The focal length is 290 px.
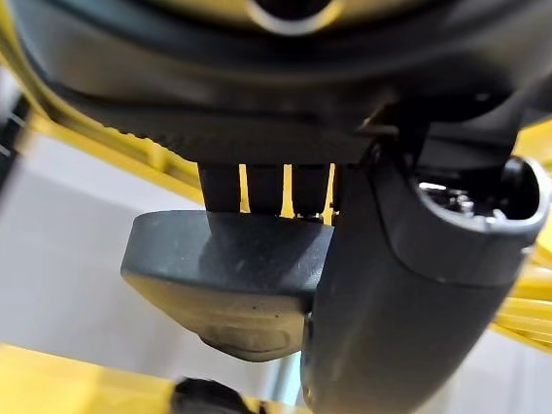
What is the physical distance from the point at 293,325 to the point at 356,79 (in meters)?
0.087

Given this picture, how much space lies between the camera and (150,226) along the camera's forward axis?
113 millimetres

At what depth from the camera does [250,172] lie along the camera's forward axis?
127 mm

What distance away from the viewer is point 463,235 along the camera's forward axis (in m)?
0.052

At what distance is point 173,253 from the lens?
0.104 metres

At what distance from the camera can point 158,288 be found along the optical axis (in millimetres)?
104

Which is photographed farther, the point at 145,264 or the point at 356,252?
the point at 145,264

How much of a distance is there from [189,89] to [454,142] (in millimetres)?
50

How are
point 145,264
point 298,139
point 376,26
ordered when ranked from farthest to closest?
point 145,264, point 298,139, point 376,26

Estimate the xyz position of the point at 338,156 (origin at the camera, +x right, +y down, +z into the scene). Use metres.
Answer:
(0.015, -0.012, 0.072)

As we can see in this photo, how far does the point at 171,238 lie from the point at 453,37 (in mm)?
97

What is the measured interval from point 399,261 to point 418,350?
0.083 feet

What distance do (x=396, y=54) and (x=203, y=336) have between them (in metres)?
0.129

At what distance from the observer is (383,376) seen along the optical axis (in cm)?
7.7

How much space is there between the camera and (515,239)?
0.053 m

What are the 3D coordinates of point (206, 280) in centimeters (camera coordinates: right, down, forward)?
(-2.3, 2.4, 9.6)

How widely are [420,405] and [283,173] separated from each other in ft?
0.315

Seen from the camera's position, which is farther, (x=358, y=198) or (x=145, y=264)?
(x=145, y=264)

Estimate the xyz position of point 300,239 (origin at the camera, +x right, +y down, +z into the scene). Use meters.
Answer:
(0.008, 0.011, 0.099)

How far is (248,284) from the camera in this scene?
95 millimetres

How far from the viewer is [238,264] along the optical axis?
9.8cm

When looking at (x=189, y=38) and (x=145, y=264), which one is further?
(x=145, y=264)

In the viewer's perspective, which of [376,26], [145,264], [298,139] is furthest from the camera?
[145,264]
